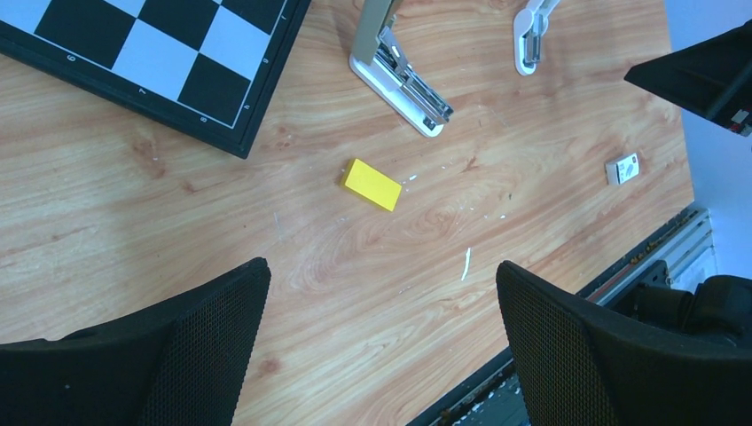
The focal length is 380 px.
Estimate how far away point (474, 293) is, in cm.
39.4
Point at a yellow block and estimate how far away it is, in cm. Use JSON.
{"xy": [364, 179], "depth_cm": 31.2}
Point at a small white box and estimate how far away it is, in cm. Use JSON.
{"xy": [622, 169], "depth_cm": 51.8}
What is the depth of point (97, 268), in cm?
22.9
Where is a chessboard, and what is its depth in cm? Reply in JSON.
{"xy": [181, 58], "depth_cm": 23.4}
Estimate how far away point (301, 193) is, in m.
0.297
